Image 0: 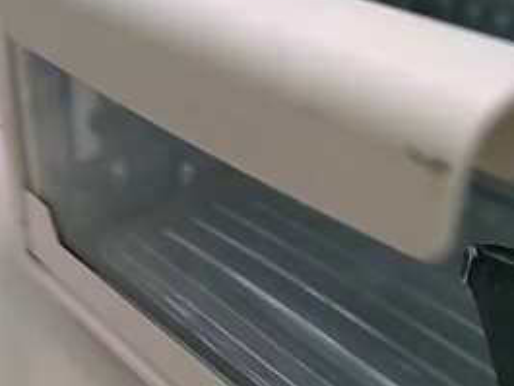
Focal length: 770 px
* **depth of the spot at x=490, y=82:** 0.112m
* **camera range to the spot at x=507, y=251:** 0.099m
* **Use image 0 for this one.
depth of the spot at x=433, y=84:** 0.113m
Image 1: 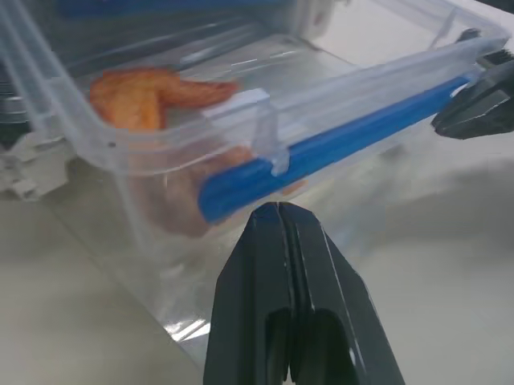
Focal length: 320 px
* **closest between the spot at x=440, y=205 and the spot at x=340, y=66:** the spot at x=440, y=205
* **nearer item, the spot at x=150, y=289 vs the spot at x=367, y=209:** the spot at x=150, y=289
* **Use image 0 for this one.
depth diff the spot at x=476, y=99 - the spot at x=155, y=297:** -0.148m
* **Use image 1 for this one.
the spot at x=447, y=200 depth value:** 0.204m
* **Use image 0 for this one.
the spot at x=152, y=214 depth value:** 0.306m
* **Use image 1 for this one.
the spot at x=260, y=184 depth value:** 0.100m
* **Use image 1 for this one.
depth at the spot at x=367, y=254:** 0.172m
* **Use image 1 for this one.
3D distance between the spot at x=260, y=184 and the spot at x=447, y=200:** 0.161m
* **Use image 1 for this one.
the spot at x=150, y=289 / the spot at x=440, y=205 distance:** 0.178m
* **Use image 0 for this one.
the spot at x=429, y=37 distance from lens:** 0.125m
